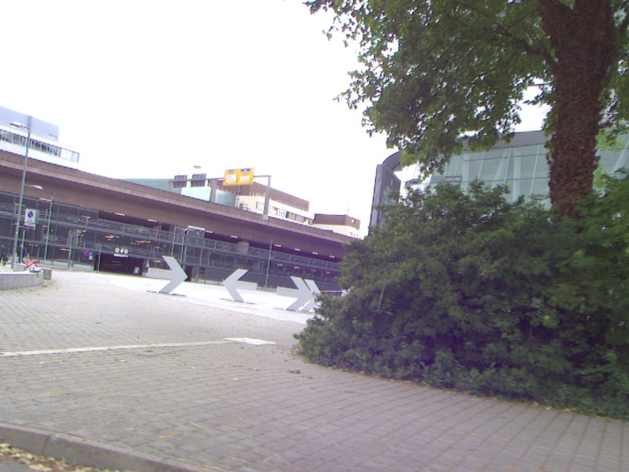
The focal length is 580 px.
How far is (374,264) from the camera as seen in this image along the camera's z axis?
40.5 ft

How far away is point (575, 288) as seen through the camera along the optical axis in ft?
31.5

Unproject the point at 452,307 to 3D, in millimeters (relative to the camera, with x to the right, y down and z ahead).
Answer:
(2315, 1171, 9680)

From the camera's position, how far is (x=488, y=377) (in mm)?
8648

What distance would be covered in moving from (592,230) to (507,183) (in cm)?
169

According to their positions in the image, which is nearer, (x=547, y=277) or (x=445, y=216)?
(x=547, y=277)

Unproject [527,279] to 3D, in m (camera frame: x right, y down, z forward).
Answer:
(3.86, 0.78, 10.49)

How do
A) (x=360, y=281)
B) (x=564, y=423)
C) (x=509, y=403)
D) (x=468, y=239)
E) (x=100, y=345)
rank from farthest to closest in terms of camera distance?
1. (x=360, y=281)
2. (x=468, y=239)
3. (x=100, y=345)
4. (x=509, y=403)
5. (x=564, y=423)

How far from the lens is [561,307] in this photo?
37.1 feet

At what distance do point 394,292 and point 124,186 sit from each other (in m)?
72.7

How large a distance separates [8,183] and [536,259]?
7432 centimetres

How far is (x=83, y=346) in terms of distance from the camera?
917 centimetres

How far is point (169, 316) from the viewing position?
53.5 feet

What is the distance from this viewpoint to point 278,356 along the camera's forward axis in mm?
10614

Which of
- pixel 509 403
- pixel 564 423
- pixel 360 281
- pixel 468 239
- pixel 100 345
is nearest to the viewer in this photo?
pixel 564 423

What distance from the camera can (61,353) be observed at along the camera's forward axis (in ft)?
27.2

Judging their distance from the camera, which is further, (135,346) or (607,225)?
(607,225)

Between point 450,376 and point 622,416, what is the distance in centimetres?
245

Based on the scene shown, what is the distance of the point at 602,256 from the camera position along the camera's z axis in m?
10.8

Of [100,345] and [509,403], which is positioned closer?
[509,403]

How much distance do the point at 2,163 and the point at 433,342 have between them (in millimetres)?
68806

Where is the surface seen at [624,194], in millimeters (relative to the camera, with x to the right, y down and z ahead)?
(5524, -697, 10475)

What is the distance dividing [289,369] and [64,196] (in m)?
74.8
